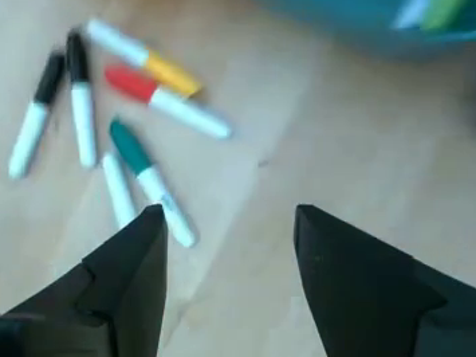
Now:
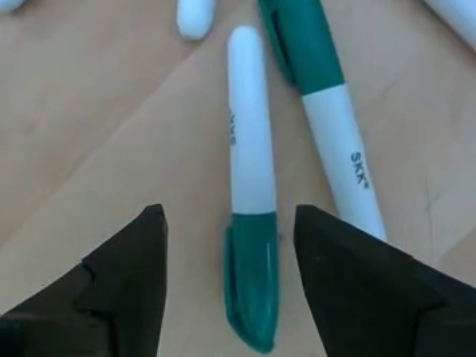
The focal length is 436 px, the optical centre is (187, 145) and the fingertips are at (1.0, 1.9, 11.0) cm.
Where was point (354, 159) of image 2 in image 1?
[163, 198]
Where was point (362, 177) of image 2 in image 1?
[168, 206]
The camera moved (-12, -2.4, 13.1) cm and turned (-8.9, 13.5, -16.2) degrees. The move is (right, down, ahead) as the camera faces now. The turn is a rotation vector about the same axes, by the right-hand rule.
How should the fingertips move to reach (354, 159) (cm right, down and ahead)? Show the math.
In image 1: (163, 198)
Lens distortion: small
With the camera's turn undone = (163, 198) rotated by (8.9, -13.5, 16.2) degrees = (53, 107)
Disparity in x = 53 - 354 = -301 px
Pixels from centre = 53 - 187 = -134 px
Depth = (focal length * move right - pixels from centre * move ahead) / disparity = (436 * (-12) - (-134) * 13.1) / (-301) = (-5232 - (-1755.4)) / (-301) = -3476.6 / (-301) = 11.6 cm
Right of the camera = (x - centre x) * depth / focal length = (354 - 187) * 11.6 / 436 = 4.4 cm
Down from the camera = (y - centre y) * depth / focal length = (159 - 145) * 11.6 / 436 = 0.4 cm
Offset = (right, down, depth) - fingertips = (4.4, 0.4, 11.6) - (1.0, 1.9, 11.0) = (3.4, -1.5, 0.6) cm
Would closing now pinch that exact spot? maybe
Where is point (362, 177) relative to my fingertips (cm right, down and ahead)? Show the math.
In image 1: (168, 206)
Lens distortion: small
With the camera's turn undone = (168, 206) rotated by (8.9, -13.5, 16.2) degrees = (56, 117)
Disparity in x = 56 - 362 = -306 px
Pixels from centre = 56 - 187 = -131 px
Depth = (focal length * move right - pixels from centre * move ahead) / disparity = (436 * (-12) - (-131) * 13.1) / (-306) = (-5232 - (-1716.1)) / (-306) = -3515.9 / (-306) = 11.5 cm
Right of the camera = (x - centre x) * depth / focal length = (362 - 187) * 11.5 / 436 = 4.6 cm
Down from the camera = (y - centre y) * depth / focal length = (177 - 145) * 11.5 / 436 = 0.8 cm
Offset = (right, down, depth) - fingertips = (4.6, 0.8, 11.5) - (1.0, 1.9, 11.0) = (3.6, -1.1, 0.5) cm
Would closing now pinch that exact spot? maybe
